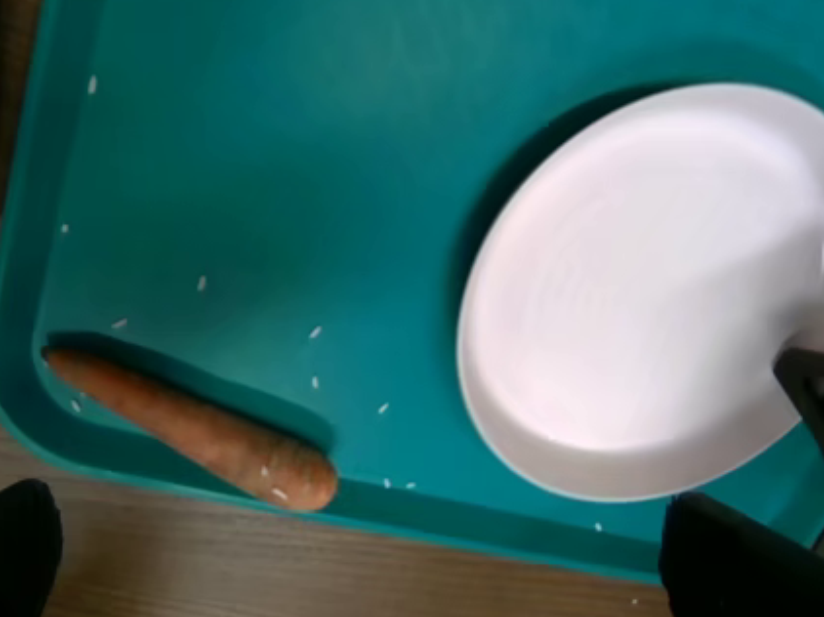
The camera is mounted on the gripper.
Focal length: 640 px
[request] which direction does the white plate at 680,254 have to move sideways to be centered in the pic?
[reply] left
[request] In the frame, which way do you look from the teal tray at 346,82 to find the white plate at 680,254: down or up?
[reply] down
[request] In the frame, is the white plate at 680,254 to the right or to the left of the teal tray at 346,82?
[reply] right
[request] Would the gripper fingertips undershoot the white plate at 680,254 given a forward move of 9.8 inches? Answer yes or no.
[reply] No
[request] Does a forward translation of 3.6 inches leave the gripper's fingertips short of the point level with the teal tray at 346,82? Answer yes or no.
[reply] Yes
